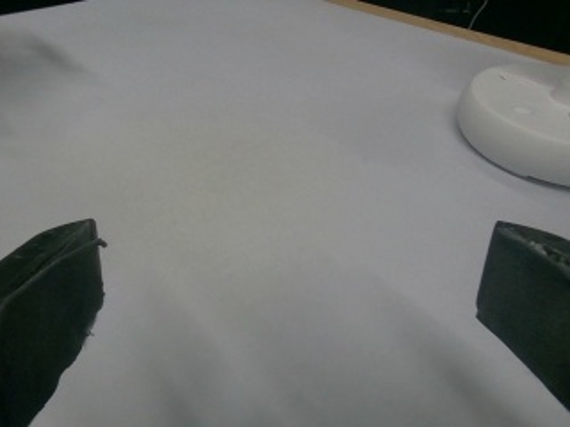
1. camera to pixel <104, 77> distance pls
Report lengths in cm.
Approximately 32.1cm
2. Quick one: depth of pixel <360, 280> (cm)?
Approximately 17.9cm
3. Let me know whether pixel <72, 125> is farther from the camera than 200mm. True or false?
True
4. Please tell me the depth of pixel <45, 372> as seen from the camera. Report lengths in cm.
Approximately 6.4cm
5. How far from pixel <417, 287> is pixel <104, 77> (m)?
Approximately 0.300m
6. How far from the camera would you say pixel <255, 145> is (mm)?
Approximately 256mm
